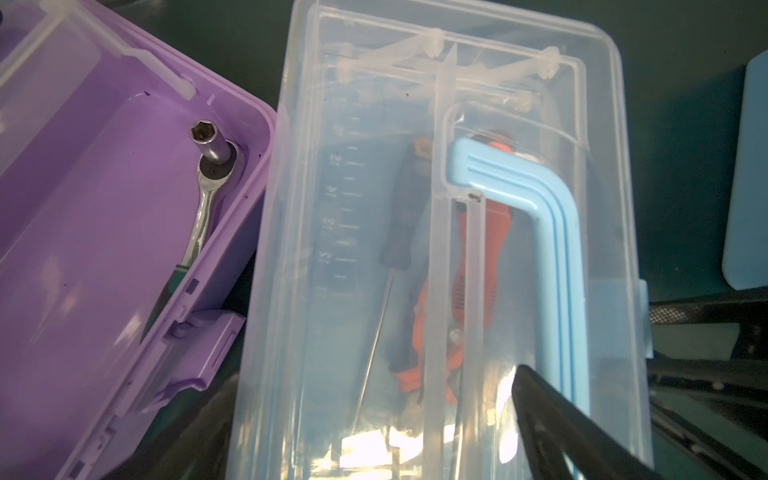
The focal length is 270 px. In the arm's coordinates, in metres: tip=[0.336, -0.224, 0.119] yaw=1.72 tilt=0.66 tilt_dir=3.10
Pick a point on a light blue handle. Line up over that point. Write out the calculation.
Light blue handle: at (510, 179)
Spot straight below the gripper: (361, 334)
Offset right in the image ≈ 0.046 m
Offset up in the image ≈ 0.068 m
Image right, in the arm's axes = (cos(yaw), sin(yaw)) = (cos(1.72), sin(1.72)) = (-0.149, 0.989)
Image up, in the arm's axes = (-sin(yaw), cos(yaw)) = (-0.989, -0.149)
Move = offset right · image right + offset up · image up = 0.046 · (-0.149, 0.989) + 0.068 · (-0.989, -0.149) = (-0.074, 0.035) m
Target = tip + move = (0.336, -0.224) + (-0.074, 0.035) = (0.262, -0.189) m
Length of the move = √((-0.074)² + 0.035²) = 0.082 m
Already lined up (within 0.02 m)? 0.082 ≥ 0.02, so no
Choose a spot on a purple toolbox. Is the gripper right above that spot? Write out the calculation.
Purple toolbox: at (105, 97)
Spot straight below the gripper: (361, 334)
Offset right in the image ≈ -0.192 m
Offset up in the image ≈ 0.164 m
Image right, in the arm's axes = (cos(yaw), sin(yaw)) = (cos(1.72), sin(1.72)) = (-0.149, 0.989)
Image up, in the arm's axes = (-sin(yaw), cos(yaw)) = (-0.989, -0.149)
Move = offset right · image right + offset up · image up = -0.192 · (-0.149, 0.989) + 0.164 · (-0.989, -0.149) = (-0.134, -0.214) m
Target = tip + move = (0.336, -0.224) + (-0.134, -0.214) = (0.202, -0.438) m
Length of the move = √((-0.134)² + (-0.214)²) = 0.252 m
Lined up (within 0.02 m)? 0.252 ≥ 0.02, so no
